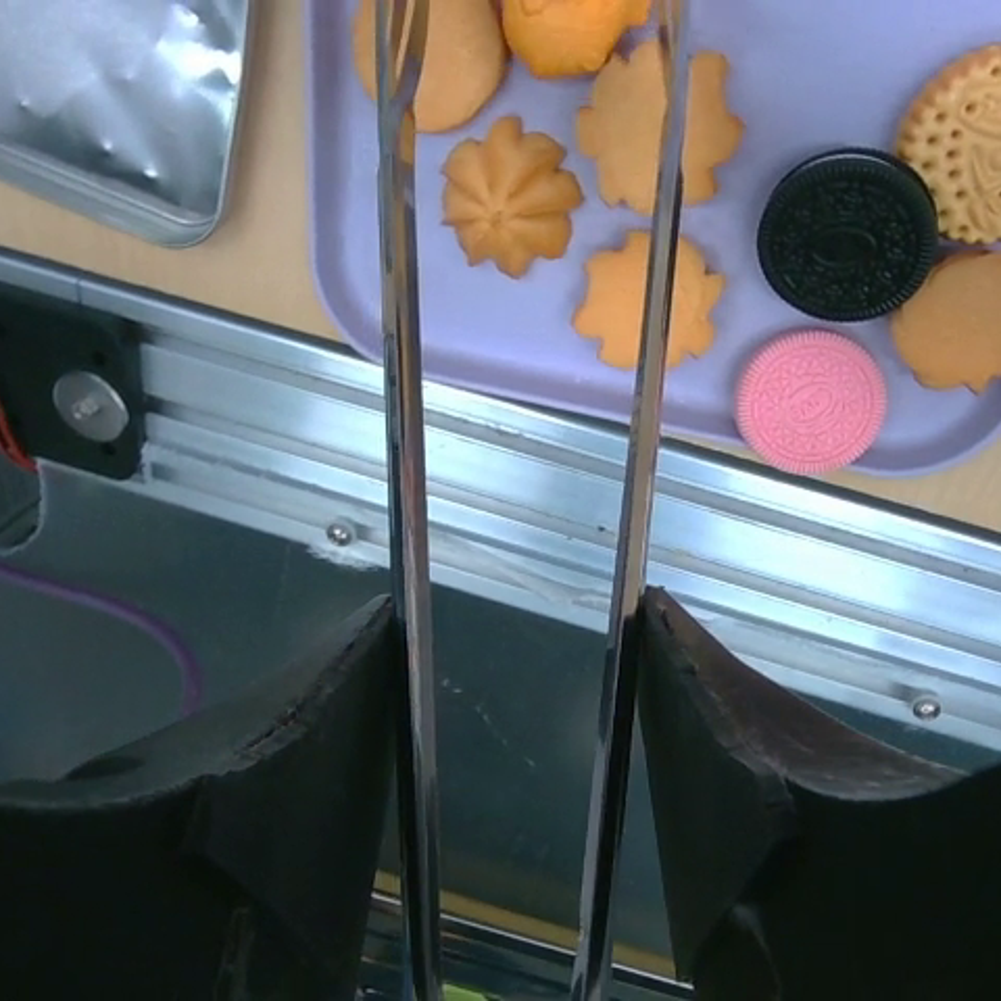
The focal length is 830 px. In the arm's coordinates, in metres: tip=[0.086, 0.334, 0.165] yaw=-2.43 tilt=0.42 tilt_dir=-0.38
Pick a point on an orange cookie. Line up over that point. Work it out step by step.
Orange cookie: pixel (609, 318)
Where the gripper would land: (619, 366)
Gap right in the picture: about -0.002 m
Gap up in the picture: about 0.019 m
Picture right, in the arm's axes = (cos(yaw), sin(yaw)) = (cos(-2.43), sin(-2.43)) = (-0.757, -0.653)
Picture up, in the arm's axes = (-sin(yaw), cos(yaw)) = (0.653, -0.757)
Move = gap right * picture right + gap up * picture up = -0.002 * (-0.757, -0.653) + 0.019 * (0.653, -0.757) = (0.014, -0.013) m
New position = tip + move = (0.086, 0.334) + (0.014, -0.013) = (0.100, 0.321) m
Distance to move = sqrt(0.014^2 + (-0.013)^2) = 0.019 m
Lined up before the move (within 0.02 m)? 0.019 < 0.02, so yes
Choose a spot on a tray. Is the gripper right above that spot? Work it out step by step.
Tray: pixel (826, 71)
Where the gripper would land: (619, 366)
Gap right in the picture: about 0.052 m
Gap up in the picture: about 0.085 m
Picture right, in the arm's axes = (cos(yaw), sin(yaw)) = (cos(-2.43), sin(-2.43)) = (-0.757, -0.653)
Picture up, in the arm's axes = (-sin(yaw), cos(yaw)) = (0.653, -0.757)
Move = gap right * picture right + gap up * picture up = 0.052 * (-0.757, -0.653) + 0.085 * (0.653, -0.757) = (0.016, -0.098) m
New position = tip + move = (0.086, 0.334) + (0.016, -0.098) = (0.102, 0.236) m
Distance to move = sqrt(0.016^2 + (-0.098)^2) = 0.099 m
Lined up (within 0.02 m)? 0.099 >= 0.02, so no
